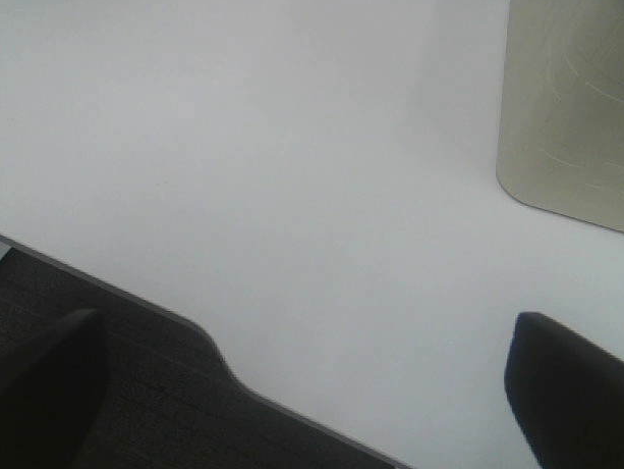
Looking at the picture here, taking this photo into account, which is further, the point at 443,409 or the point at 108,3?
the point at 108,3

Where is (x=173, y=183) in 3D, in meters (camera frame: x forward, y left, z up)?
(0.396, 0.108, 0.040)

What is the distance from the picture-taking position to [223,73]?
0.47 m

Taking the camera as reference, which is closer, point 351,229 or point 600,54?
point 600,54

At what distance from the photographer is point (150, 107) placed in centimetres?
43.3

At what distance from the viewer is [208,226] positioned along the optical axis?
1.245 feet

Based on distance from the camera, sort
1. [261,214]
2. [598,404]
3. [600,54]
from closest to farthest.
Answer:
[598,404], [600,54], [261,214]

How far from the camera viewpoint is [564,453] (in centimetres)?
10.1

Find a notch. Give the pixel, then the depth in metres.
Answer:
(212,345), 0.342 metres

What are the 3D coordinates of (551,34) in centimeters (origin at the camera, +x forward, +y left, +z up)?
(34.3, -16.1, 13.5)

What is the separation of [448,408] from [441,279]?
0.09 meters

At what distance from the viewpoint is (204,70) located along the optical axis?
46.3 cm

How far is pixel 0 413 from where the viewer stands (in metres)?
0.08

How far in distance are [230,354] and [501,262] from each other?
0.703ft

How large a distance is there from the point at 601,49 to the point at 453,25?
286 millimetres

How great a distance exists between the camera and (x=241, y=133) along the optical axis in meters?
0.43

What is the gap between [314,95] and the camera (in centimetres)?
46.4

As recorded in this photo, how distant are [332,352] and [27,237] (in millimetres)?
226
